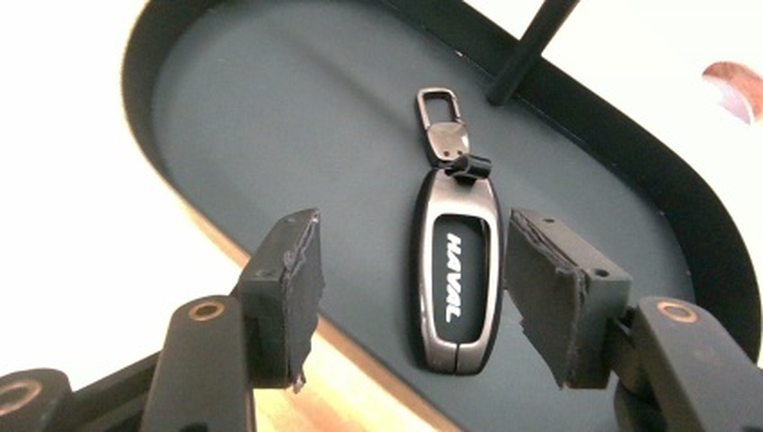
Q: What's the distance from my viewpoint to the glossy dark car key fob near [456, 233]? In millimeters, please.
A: 173 millimeters.
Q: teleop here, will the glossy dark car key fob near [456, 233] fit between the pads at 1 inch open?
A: No
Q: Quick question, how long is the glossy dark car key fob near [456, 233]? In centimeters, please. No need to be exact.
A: Best guess, 13 centimeters.
